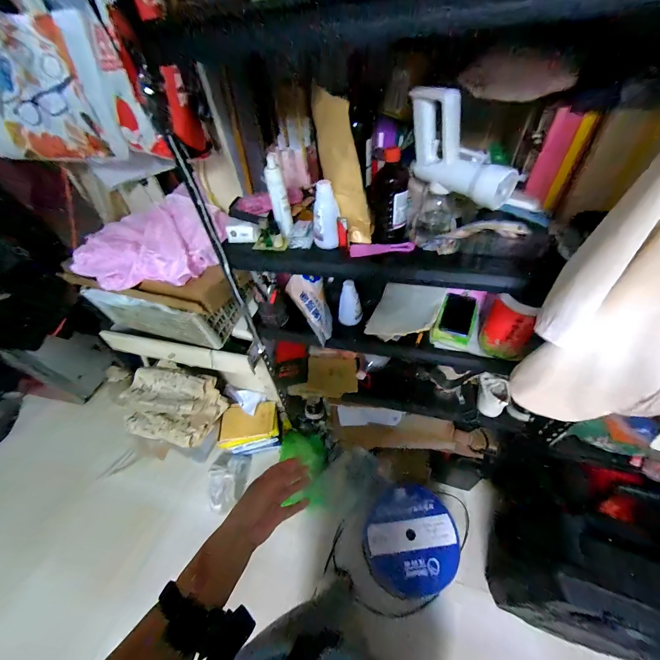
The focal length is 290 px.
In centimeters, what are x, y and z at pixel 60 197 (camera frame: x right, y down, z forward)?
(-85.2, -41.8, 91.2)

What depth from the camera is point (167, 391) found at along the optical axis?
3.982ft

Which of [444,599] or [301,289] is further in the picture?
[444,599]

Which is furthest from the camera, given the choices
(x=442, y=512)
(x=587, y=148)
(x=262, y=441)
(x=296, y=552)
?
(x=262, y=441)

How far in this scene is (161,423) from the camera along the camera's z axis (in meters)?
1.14

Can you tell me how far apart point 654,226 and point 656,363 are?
0.678 feet

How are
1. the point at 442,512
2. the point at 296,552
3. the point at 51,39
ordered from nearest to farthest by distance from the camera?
the point at 51,39
the point at 442,512
the point at 296,552

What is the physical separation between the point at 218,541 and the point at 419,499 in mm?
853

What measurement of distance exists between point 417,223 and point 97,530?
1.51 meters

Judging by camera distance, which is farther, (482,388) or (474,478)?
(474,478)

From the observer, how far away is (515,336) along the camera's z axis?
2.200ft

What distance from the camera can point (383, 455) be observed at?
3.929ft

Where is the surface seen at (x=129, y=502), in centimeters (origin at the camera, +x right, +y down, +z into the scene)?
(-78.9, 67.9, 113.3)

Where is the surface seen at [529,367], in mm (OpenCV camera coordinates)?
(348, 65, 505)

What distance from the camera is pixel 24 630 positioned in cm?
93.7

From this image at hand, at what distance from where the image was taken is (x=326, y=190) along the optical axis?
59.1 centimetres

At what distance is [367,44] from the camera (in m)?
0.54

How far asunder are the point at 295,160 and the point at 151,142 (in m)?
0.36

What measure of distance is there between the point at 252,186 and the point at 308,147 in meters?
0.18

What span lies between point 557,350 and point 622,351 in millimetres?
73

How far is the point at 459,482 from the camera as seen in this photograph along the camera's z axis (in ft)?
3.84

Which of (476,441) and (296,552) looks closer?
(476,441)

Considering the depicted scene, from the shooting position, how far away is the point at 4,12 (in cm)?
63.0
